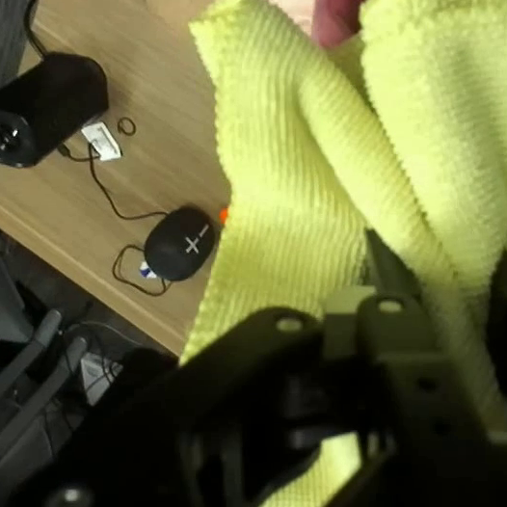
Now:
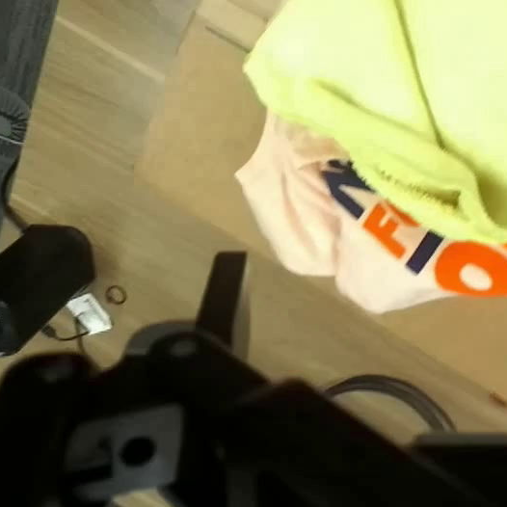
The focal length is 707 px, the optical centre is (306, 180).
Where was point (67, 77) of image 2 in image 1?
out of view
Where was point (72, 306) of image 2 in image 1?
[86, 133]
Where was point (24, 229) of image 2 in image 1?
[45, 55]
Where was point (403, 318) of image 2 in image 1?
hidden
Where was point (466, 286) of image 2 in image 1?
hidden
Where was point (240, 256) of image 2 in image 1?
moved
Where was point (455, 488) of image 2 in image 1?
on the gripper
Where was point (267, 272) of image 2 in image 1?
hidden
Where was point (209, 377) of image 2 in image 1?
on the gripper
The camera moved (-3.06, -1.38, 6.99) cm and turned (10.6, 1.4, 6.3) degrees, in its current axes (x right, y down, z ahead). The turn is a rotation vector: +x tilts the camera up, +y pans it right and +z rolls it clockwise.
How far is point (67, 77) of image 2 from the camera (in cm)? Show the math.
Same point in image 1: out of view, so can't triangulate
Estimated depth ≈ 87.8 cm
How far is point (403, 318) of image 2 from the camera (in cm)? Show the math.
Same point in image 1: hidden, so can't triangulate
Estimated depth ≈ 55.7 cm
